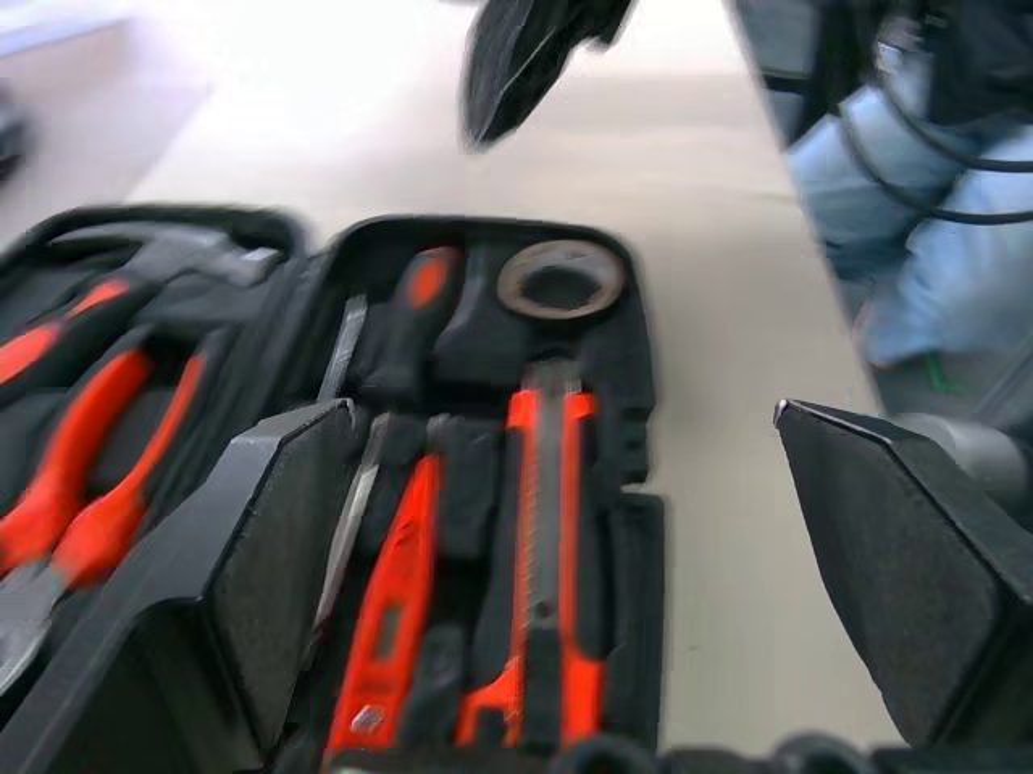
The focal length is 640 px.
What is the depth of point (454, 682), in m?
0.17
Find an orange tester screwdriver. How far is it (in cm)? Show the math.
Position in the image: (396, 603)
Endpoints: (370, 582), (430, 597)
Span in the image = sqrt((430 - 370)^2 + (597 - 582)^2) = 62 px
Actual span ≈ 1.8 cm
Distance = focal length * actual span / span in the image = 640 * 1.8 / 62 = 18.6 cm
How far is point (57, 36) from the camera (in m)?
0.54
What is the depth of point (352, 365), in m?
0.25
